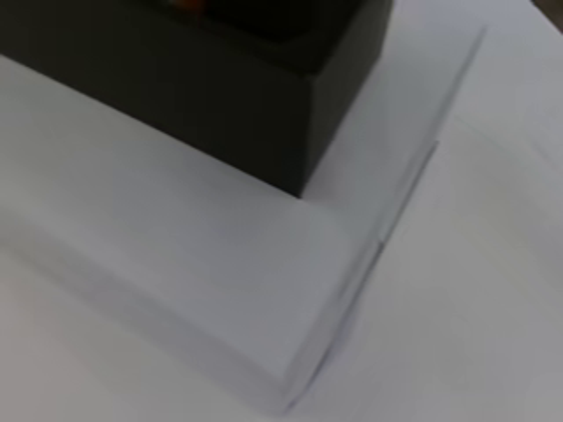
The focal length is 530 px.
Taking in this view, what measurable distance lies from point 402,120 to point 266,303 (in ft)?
0.36

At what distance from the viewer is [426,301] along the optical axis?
0.32 metres

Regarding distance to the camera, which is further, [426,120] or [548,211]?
[548,211]

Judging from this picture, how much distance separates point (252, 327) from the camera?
8.06 inches

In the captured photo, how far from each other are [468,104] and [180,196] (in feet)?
0.84

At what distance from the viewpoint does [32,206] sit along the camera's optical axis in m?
0.22

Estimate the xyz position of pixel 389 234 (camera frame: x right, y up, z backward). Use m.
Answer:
(0.067, -0.015, -0.336)

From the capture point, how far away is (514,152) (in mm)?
373

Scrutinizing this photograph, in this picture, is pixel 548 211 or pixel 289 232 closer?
pixel 289 232

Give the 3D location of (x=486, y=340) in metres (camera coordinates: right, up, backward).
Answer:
(0.116, -0.074, -0.308)

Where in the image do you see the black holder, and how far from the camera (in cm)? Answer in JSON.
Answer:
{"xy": [263, 97], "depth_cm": 18.3}

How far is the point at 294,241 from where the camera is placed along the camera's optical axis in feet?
0.71

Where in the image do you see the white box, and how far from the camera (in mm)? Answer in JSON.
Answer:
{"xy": [220, 291], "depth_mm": 207}

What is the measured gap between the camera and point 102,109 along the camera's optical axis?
0.24 m

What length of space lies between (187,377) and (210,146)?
129mm

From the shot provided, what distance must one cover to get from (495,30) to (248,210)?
1.032 feet

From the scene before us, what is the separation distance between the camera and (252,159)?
0.717ft

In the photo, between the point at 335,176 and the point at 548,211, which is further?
the point at 548,211

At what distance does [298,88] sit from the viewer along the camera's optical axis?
17.1 cm
